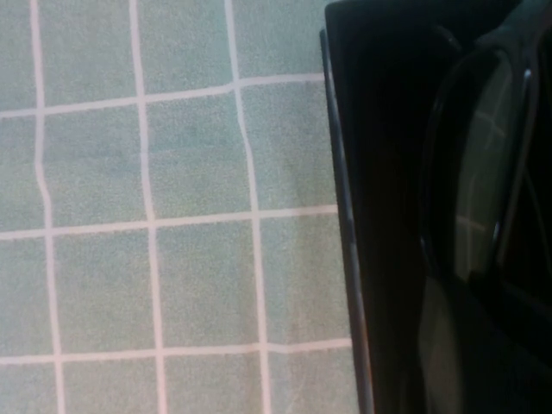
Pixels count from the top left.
From the viewpoint of this photo, the spot at (15, 21) is 0.203 m away.
Measured in 3D, the distance from the spot at (12, 324) to the spot at (291, 130) is 0.131 m.
The spot at (83, 358) has a depth from the camera of 0.203 m.
From the lens, the spot at (291, 130) is about 0.191 m away.
Along the camera's viewing axis, the spot at (12, 324) is 0.205 m out.
As the crow flies, the spot at (166, 371) to the spot at (83, 358) is 0.033 m.
